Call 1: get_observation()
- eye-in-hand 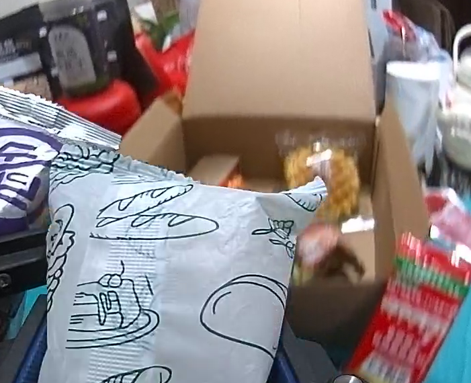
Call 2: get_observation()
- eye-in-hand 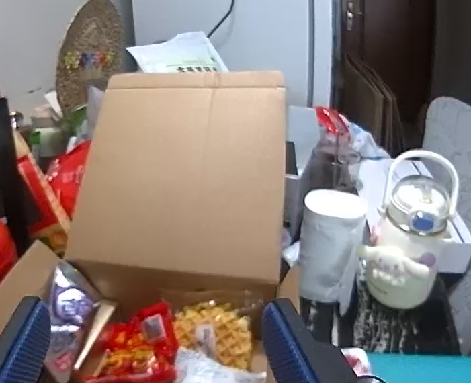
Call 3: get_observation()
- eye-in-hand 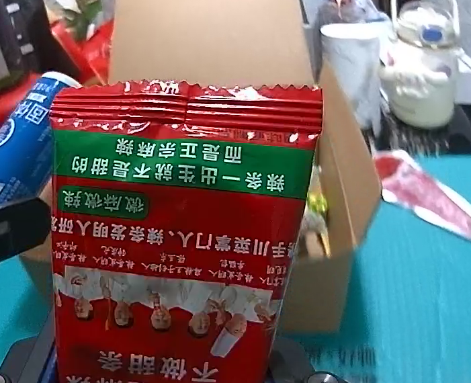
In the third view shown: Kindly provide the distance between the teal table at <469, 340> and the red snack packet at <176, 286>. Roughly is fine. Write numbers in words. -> Two hundred eighty-two millimetres
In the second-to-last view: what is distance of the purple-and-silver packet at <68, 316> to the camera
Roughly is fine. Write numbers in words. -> Three hundred fifty-four millimetres
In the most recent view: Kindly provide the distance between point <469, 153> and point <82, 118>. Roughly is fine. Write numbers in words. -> Five hundred twenty-two millimetres
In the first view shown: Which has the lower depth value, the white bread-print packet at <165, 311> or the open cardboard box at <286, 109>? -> The white bread-print packet
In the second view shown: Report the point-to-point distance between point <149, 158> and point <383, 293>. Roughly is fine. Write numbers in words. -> Three hundred thirty millimetres
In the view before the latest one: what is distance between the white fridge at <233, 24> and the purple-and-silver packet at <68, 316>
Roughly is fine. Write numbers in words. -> Eight hundred three millimetres
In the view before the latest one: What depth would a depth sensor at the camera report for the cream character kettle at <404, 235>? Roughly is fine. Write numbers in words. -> Four hundred fifty-three millimetres
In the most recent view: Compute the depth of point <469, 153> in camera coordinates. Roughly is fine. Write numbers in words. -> Four hundred seventy-five millimetres
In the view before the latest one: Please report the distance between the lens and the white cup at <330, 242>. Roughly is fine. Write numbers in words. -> Four hundred seventy-five millimetres
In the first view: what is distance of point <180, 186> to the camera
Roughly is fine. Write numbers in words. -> Ninety-nine millimetres
